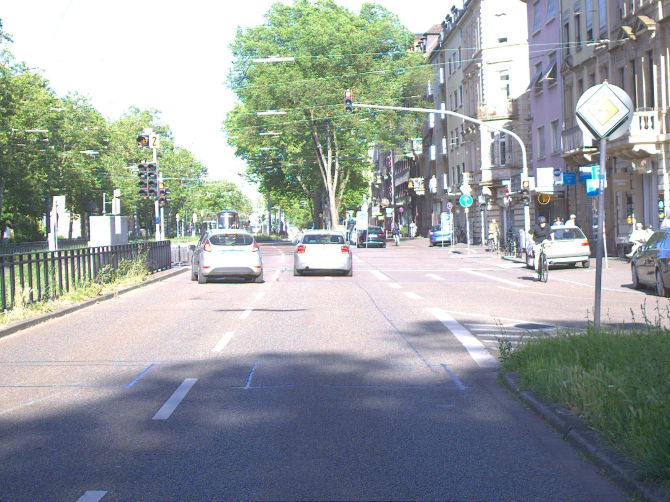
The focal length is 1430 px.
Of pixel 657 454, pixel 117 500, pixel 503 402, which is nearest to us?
pixel 117 500

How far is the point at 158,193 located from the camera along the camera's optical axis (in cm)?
4589

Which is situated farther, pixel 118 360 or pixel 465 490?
pixel 118 360

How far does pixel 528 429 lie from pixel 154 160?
119 feet

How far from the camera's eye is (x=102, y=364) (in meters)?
15.3

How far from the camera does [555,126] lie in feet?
229

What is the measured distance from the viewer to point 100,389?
13042 mm

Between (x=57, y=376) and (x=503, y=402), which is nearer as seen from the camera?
(x=503, y=402)

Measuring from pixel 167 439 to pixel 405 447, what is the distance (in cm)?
169

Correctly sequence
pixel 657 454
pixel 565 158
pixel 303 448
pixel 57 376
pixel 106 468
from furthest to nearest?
pixel 565 158
pixel 57 376
pixel 303 448
pixel 106 468
pixel 657 454

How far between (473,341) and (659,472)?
35.0 ft

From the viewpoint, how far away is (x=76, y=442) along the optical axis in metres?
9.87

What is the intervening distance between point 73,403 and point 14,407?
541 millimetres

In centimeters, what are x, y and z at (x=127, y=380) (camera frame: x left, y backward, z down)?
(199, -1377, 123)

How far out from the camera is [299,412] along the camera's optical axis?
450 inches

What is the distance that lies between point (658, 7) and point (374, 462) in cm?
4076

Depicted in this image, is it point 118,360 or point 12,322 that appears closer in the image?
point 118,360

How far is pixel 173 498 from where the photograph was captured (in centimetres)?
793

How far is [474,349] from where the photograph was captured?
1709 cm

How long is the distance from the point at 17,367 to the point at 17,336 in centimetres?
424

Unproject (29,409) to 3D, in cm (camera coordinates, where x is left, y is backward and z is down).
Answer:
(247, -1165, 128)

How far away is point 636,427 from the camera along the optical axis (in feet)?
29.1

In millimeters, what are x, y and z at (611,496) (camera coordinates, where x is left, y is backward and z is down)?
(-1537, -7976, 1360)
